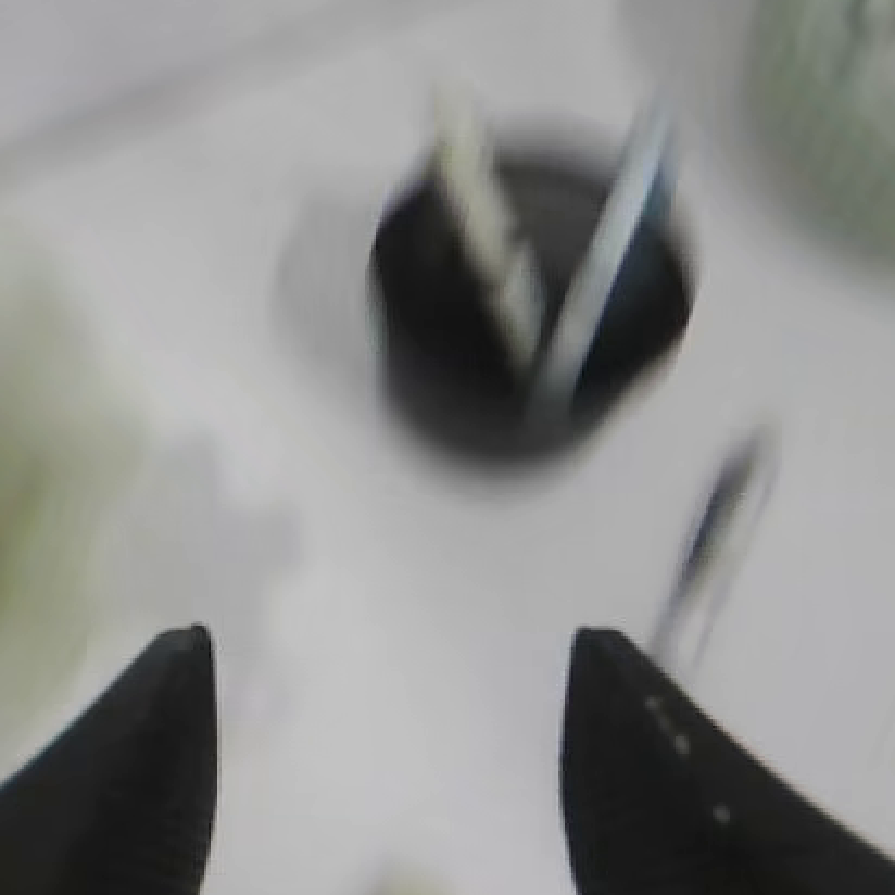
[INFO] the pen holder at (x=455, y=383) sideways correction (m): right: 0.020
[INFO] gripper advance to level with the pen holder at (x=455, y=383) (m): 0.160
